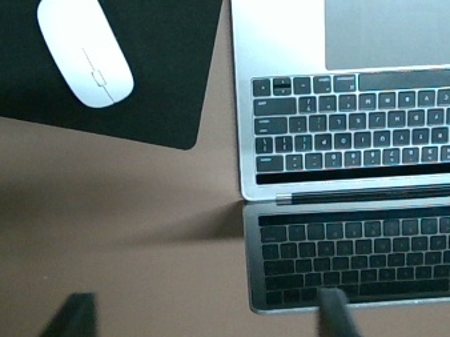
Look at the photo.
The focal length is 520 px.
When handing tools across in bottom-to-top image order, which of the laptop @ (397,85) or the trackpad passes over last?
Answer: the trackpad
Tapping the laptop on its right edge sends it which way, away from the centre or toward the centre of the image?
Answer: toward the centre
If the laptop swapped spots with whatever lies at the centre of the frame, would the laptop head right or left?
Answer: left
